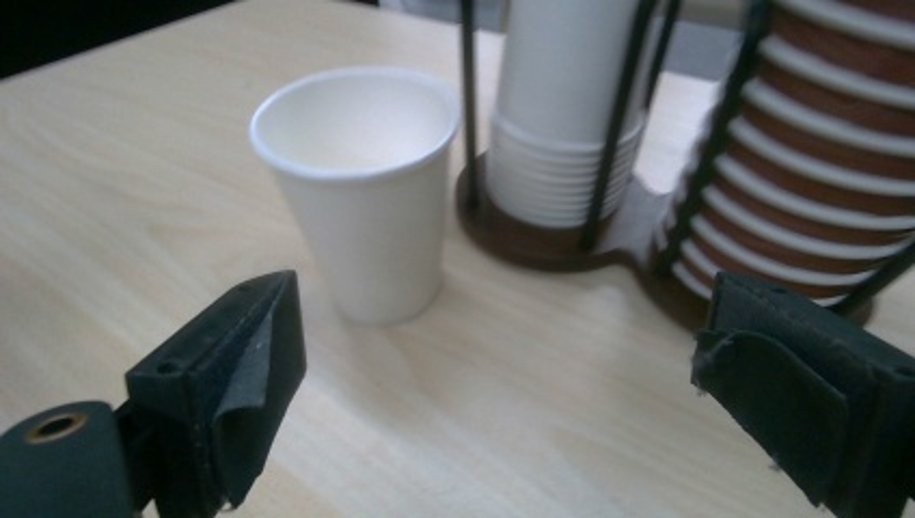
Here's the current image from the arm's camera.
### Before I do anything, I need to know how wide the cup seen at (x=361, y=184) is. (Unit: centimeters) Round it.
approx. 6cm

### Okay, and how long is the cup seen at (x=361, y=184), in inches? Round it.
approx. 4in

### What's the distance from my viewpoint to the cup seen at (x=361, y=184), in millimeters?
approx. 146mm

